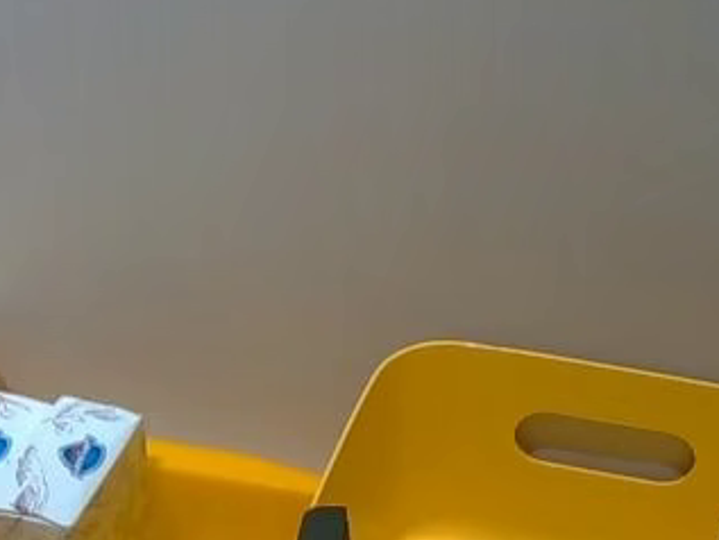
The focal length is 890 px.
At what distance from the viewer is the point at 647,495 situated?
0.387 m

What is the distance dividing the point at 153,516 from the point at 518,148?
0.224m

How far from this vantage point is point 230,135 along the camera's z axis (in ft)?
1.184

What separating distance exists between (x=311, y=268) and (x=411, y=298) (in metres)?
0.044

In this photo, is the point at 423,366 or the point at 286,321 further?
the point at 286,321

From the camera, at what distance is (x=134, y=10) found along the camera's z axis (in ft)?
1.130

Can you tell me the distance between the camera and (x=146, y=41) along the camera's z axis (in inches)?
13.78

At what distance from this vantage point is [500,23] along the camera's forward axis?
1.001ft

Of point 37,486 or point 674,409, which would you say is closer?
point 37,486

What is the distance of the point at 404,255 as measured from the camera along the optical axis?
367mm

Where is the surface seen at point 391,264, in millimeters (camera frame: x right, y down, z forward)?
(14, -2, 371)

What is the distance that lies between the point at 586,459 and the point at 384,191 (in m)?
0.156

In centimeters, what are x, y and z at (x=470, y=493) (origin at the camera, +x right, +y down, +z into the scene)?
(5.2, 10.6, 41.2)

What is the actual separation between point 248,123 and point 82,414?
5.09 inches

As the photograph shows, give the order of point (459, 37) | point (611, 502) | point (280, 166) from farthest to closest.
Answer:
1. point (611, 502)
2. point (280, 166)
3. point (459, 37)

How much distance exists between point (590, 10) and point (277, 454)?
264mm

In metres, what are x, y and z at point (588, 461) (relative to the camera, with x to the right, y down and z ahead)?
(0.106, 0.088, 0.398)

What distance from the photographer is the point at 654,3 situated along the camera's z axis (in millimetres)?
286

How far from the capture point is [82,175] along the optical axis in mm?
394

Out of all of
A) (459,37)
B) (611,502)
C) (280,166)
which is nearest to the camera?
(459,37)

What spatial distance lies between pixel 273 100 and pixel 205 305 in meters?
0.109

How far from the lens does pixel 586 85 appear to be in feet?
1.005

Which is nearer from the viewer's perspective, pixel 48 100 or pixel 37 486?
pixel 37 486
